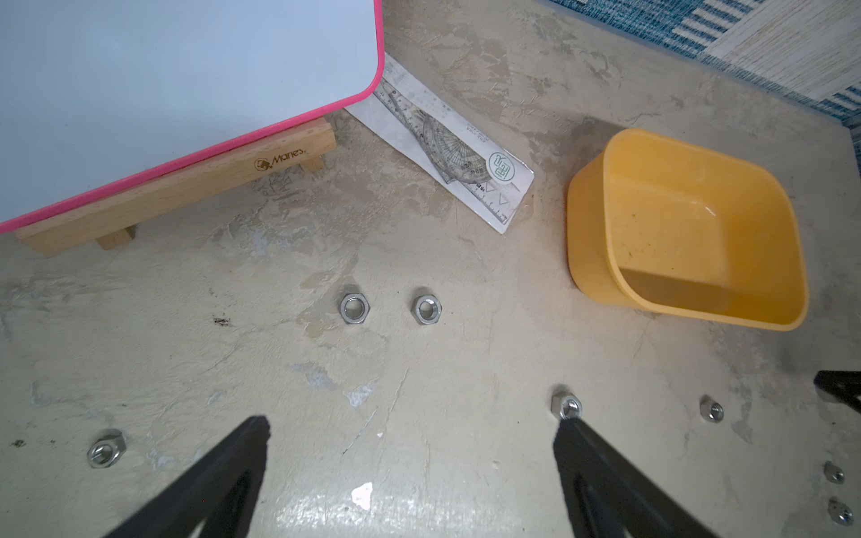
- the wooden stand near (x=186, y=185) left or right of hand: Left
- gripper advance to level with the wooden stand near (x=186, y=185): 13.0 cm
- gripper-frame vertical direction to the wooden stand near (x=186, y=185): Up
